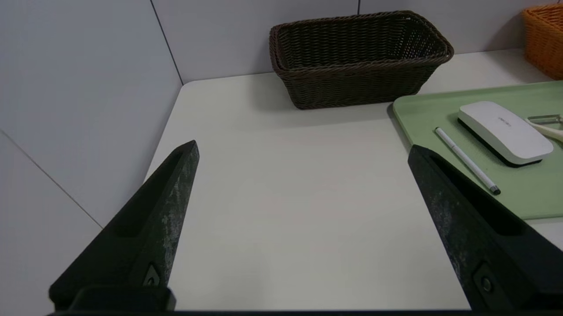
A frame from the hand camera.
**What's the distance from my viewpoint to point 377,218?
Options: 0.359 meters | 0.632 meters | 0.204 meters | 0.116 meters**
0.359 meters

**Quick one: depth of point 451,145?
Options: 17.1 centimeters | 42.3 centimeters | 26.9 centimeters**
42.3 centimeters

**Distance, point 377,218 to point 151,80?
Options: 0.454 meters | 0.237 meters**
0.454 meters

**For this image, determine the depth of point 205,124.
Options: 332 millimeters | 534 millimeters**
534 millimeters

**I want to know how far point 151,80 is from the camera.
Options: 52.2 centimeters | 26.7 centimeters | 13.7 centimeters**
52.2 centimeters

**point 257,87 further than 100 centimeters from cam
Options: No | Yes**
No

